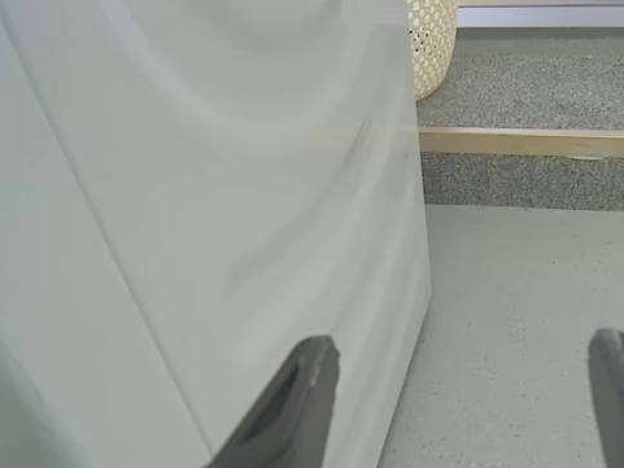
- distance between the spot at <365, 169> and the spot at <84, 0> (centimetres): 29.7
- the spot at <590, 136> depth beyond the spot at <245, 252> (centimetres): 48.8
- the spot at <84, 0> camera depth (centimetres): 22.8
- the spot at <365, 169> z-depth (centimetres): 50.1
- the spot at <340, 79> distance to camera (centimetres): 43.7
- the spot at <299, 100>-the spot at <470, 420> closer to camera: spot at <299, 100>
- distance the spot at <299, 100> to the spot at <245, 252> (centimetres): 9.8
